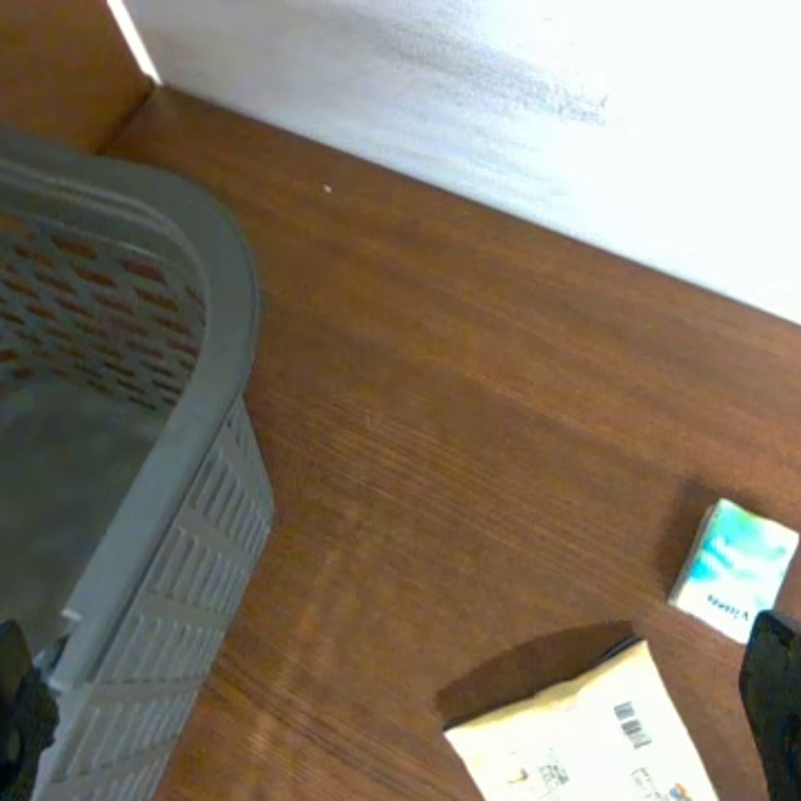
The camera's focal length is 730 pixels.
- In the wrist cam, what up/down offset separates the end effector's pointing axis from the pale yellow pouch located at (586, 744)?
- down: 292 mm
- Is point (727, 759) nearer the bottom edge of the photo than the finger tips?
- yes
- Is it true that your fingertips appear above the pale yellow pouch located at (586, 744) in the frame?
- yes
